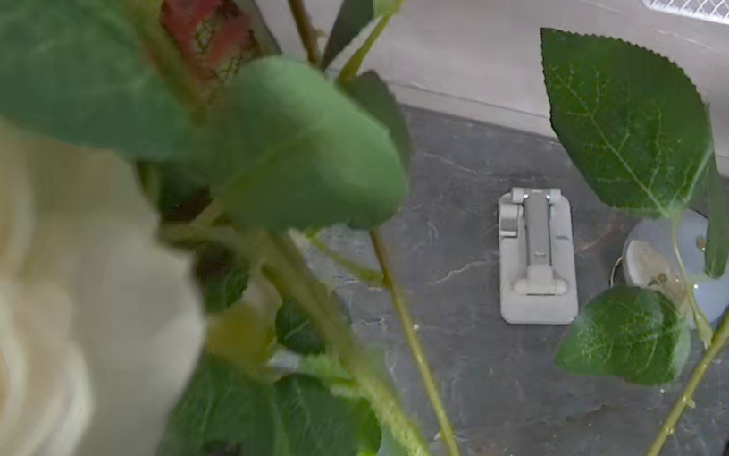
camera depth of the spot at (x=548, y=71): 17.3 cm.
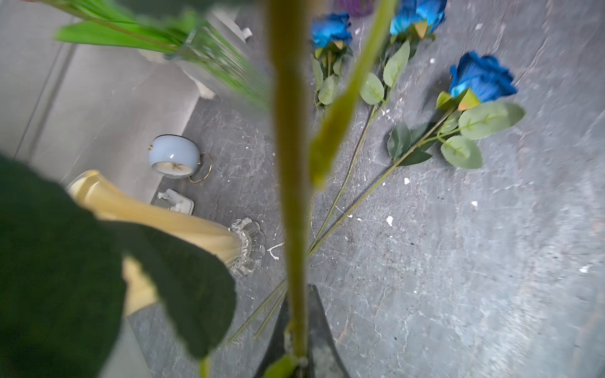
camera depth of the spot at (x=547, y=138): 21.7 cm.
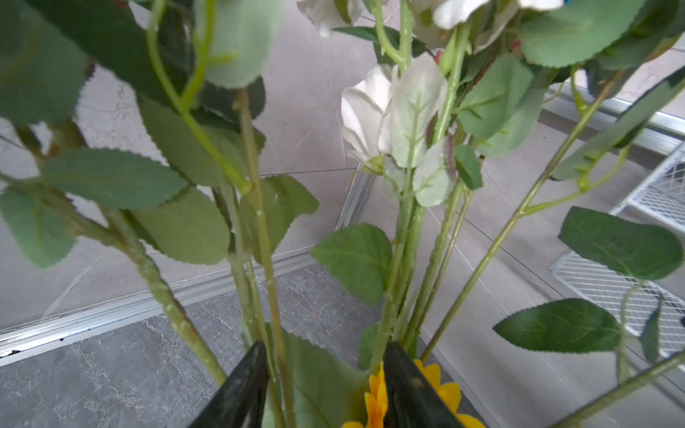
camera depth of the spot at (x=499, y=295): 40.0 cm.
